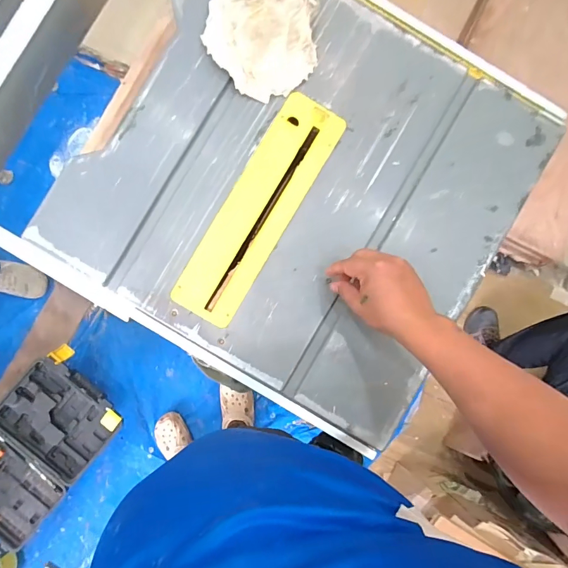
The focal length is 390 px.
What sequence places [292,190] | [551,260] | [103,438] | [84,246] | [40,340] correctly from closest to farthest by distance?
[84,246], [292,190], [103,438], [40,340], [551,260]

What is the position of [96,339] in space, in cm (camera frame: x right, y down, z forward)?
(-67.3, 20.1, 129.2)

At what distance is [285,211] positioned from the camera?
0.589 m

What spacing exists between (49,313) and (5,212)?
398mm

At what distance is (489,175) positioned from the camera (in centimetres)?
63.4

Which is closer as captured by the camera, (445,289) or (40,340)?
(445,289)

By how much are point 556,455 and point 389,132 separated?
1.530 feet

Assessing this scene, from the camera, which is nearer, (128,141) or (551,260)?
(128,141)

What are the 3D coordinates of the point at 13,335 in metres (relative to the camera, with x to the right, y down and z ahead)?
(-0.955, 0.183, 1.241)

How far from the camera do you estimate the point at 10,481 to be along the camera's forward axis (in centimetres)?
101.1

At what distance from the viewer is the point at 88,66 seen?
4.904 ft

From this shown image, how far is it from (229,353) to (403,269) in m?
0.252

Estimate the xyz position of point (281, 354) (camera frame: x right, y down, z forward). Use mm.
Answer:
(-7, 106, 553)

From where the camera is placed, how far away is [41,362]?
1.084 m

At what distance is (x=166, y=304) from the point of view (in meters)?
0.538

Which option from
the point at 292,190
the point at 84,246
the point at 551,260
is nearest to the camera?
the point at 84,246

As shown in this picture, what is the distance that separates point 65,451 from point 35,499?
180mm

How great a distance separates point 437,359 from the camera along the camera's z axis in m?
0.429

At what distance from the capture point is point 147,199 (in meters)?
0.560

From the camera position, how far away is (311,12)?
599mm

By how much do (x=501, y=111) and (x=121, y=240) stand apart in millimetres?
592

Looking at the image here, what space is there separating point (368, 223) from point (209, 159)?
0.820 feet

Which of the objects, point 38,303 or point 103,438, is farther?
point 38,303
